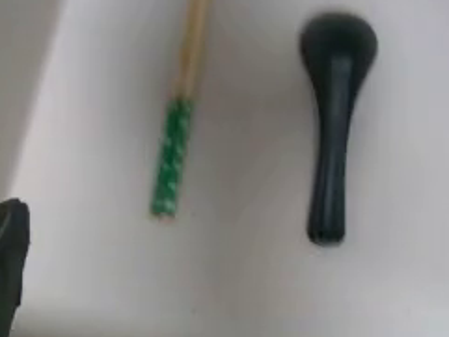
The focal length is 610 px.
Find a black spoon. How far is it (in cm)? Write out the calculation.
Position in the image: (338, 41)
Opposite edges: (339, 13), (339, 241)
Apparent size = 241 - 13 = 228 px
Real size ≈ 13.4 cm
Depth = focal length × real size / apparent size = 610 × 13.4 / 228 = 35.9 cm
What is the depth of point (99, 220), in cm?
37.1
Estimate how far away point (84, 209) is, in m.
0.372
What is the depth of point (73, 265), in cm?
36.7
